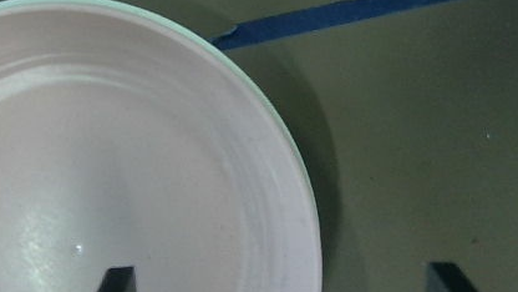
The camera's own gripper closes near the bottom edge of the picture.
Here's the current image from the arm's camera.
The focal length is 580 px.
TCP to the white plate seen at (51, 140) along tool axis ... 10.5 centimetres.
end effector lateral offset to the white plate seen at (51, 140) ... Left by 9.6 centimetres.
